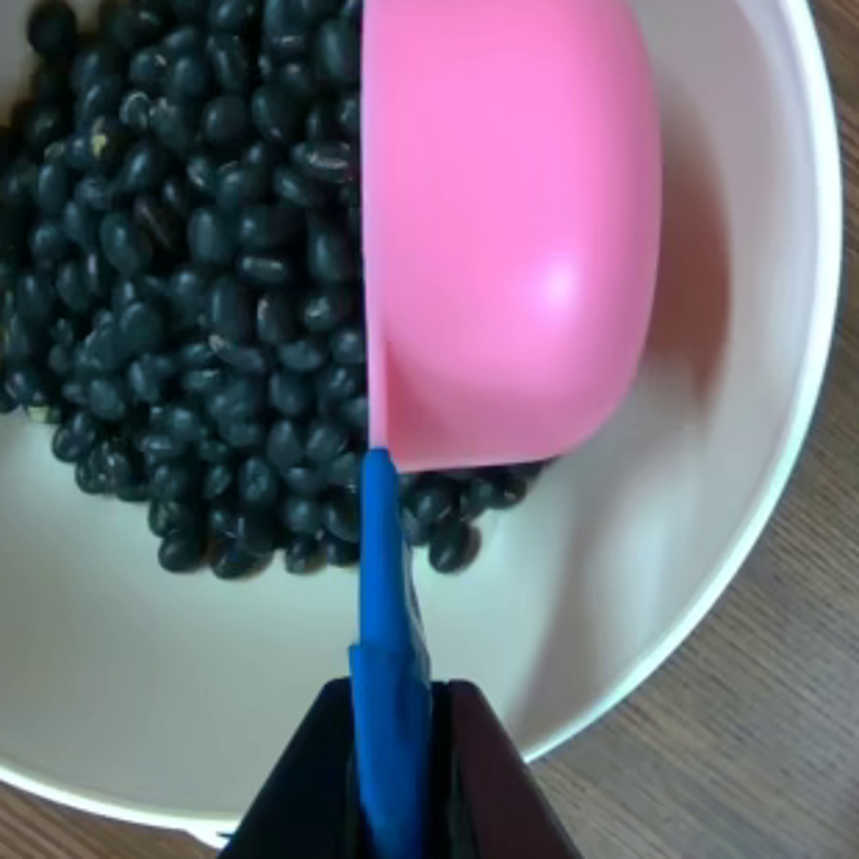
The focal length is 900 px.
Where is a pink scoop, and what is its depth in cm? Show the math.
Location: (511, 128)
Endpoints: (364, 199), (658, 199)
Size in pixels = 658 − 364 = 294 px
Physical size ≈ 3.8 cm
Distance = focal length × physical size ÷ size in pixels = 900 × 3.8 ÷ 294 = 11.6 cm
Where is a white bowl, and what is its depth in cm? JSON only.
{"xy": [112, 677], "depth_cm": 15.6}
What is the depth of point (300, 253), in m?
0.16
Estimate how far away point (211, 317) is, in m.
0.16
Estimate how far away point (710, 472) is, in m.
0.13
